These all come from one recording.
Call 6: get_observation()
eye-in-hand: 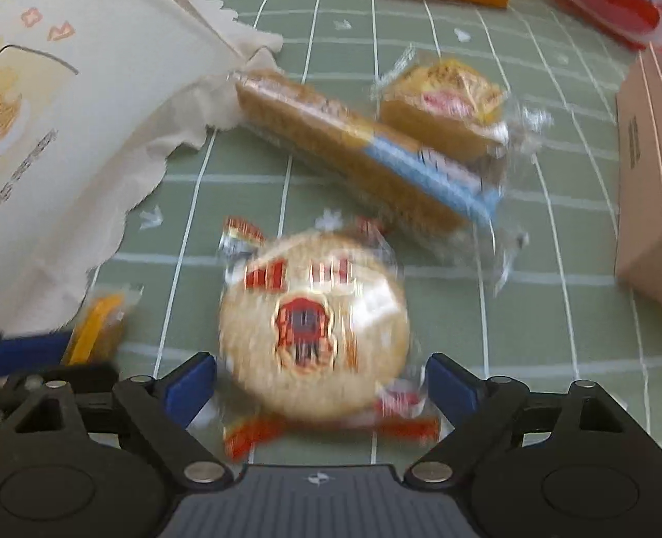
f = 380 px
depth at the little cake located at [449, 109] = 185 millimeters
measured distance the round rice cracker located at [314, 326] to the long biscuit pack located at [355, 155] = 89 millimeters
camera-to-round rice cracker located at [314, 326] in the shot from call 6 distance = 123 millimeters
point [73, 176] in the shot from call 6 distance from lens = 176 millimeters
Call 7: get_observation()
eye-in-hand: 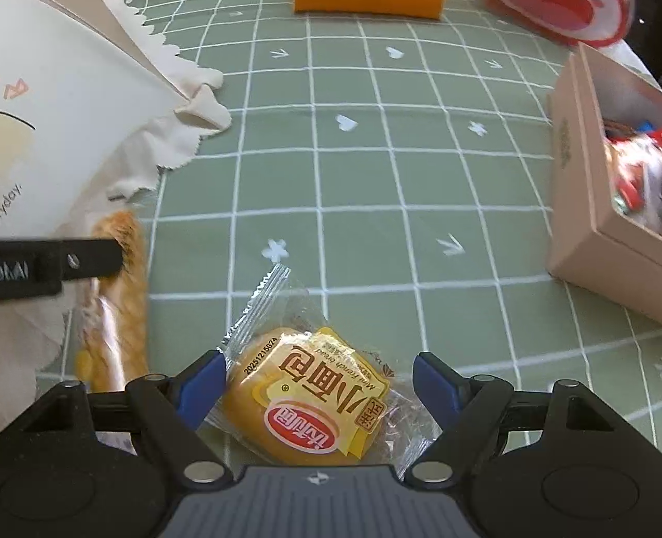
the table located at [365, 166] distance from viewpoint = 242 millimeters
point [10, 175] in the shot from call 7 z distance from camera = 162 millimeters
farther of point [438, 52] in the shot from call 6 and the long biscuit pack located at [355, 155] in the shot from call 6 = point [438, 52] in the shot from call 6
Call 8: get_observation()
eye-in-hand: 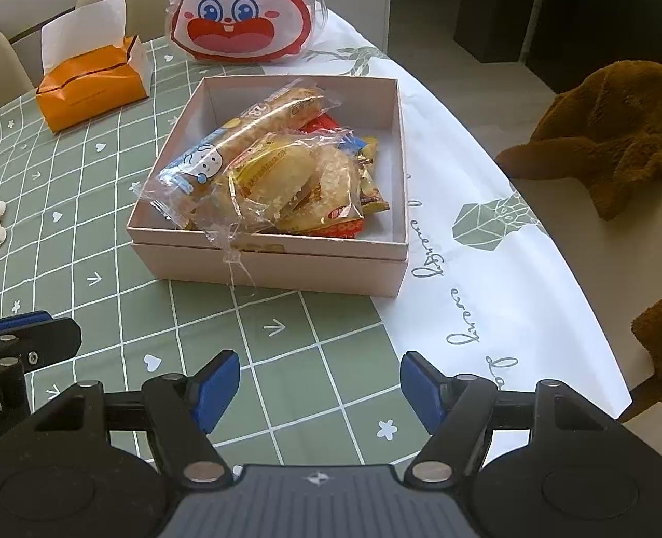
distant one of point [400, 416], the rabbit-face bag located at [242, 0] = the rabbit-face bag located at [242, 0]
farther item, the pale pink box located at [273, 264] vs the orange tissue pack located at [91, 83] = the orange tissue pack
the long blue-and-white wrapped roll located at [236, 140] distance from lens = 273 millimeters
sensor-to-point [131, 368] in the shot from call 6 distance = 162 millimeters
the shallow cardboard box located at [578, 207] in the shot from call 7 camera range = 191 millimeters
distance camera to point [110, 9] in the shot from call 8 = 357 millimeters
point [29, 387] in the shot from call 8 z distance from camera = 250 millimeters
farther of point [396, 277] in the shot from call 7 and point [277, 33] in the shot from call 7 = point [277, 33] in the shot from call 7
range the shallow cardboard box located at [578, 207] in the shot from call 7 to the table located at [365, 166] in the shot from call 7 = 136 millimeters
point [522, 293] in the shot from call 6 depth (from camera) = 177 millimeters
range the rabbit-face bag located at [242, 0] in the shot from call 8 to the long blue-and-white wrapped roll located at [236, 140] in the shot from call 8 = 270 millimeters
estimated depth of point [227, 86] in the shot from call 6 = 233 millimeters
